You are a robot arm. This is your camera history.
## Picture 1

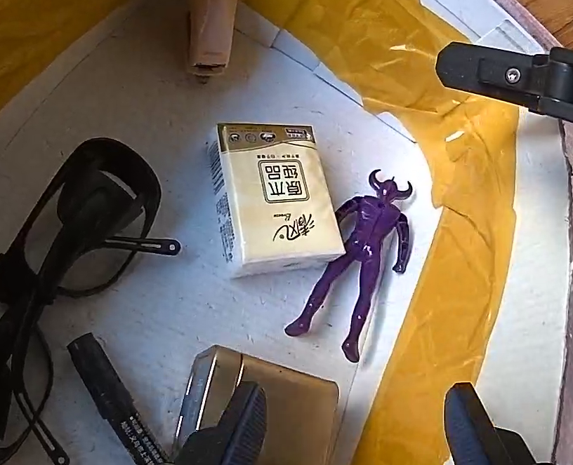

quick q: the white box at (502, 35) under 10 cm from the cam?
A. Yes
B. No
B. No
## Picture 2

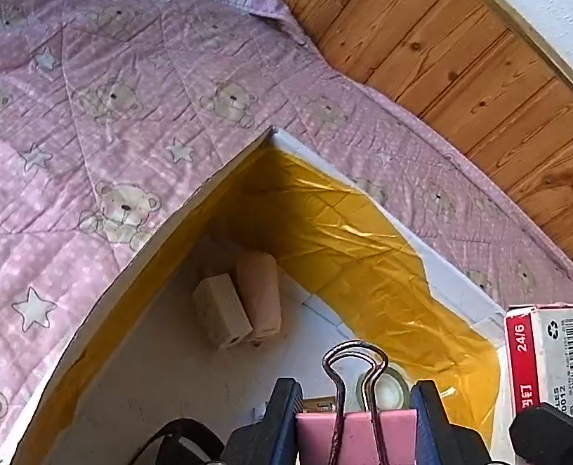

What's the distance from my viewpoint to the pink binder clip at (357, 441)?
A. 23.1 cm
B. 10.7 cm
B. 10.7 cm
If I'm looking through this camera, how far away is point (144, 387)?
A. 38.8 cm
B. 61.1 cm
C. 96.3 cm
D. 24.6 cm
D. 24.6 cm
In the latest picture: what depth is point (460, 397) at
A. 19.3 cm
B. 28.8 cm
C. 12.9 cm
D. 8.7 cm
B. 28.8 cm
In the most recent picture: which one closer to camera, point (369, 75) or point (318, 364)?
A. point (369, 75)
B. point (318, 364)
B. point (318, 364)
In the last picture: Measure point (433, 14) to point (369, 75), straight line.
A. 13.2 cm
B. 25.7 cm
A. 13.2 cm
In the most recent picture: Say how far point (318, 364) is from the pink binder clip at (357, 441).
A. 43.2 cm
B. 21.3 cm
B. 21.3 cm
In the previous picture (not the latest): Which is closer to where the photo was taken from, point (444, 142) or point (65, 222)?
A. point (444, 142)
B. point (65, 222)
B. point (65, 222)
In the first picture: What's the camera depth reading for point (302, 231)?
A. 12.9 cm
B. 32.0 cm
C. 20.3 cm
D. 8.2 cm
C. 20.3 cm
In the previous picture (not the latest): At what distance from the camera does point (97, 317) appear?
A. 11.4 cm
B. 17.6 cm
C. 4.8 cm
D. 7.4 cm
B. 17.6 cm
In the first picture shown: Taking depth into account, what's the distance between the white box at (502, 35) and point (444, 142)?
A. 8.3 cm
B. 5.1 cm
A. 8.3 cm
